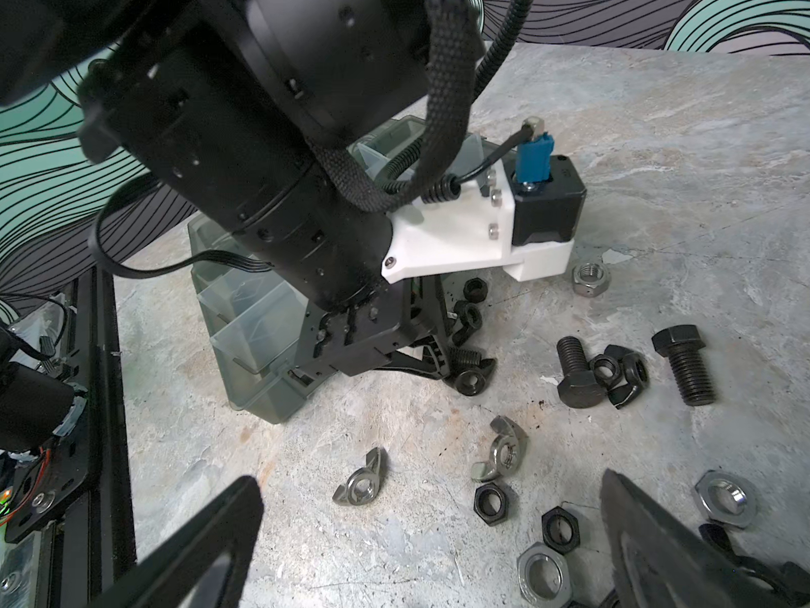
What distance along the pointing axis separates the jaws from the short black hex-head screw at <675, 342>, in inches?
Counting only the direction the gripper points, the short black hex-head screw at <675, 342> is ahead of the jaw tips by 4.0 inches.
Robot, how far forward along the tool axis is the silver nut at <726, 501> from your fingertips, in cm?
Ignoring sideways offset, the silver nut at <726, 501> is ahead of the fingertips along the gripper's pointing direction by 4.1 centimeters.
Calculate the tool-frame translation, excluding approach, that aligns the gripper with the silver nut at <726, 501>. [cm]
The alignment correction needed for the silver nut at <726, 501> in the gripper's frame is 14.3 centimeters to the right and 6.7 centimeters down.
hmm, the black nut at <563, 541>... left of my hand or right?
In the photo, the black nut at <563, 541> is found to the right of the gripper.
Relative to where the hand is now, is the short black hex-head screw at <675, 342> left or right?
Relative to the end effector, the short black hex-head screw at <675, 342> falls on the right.
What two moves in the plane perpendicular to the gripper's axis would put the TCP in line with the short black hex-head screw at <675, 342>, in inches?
To center the short black hex-head screw at <675, 342> on the tool axis, the gripper moves 5.7 inches to the right and 0.9 inches down.
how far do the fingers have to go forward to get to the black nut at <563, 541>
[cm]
In the pointing direction, the distance still to close between the jaws and the black nut at <563, 541> is 4.2 centimeters.
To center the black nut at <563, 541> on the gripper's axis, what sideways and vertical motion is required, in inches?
To line the gripper up with the black nut at <563, 541> in its own frame, it should move 2.8 inches to the right and 3.8 inches down.
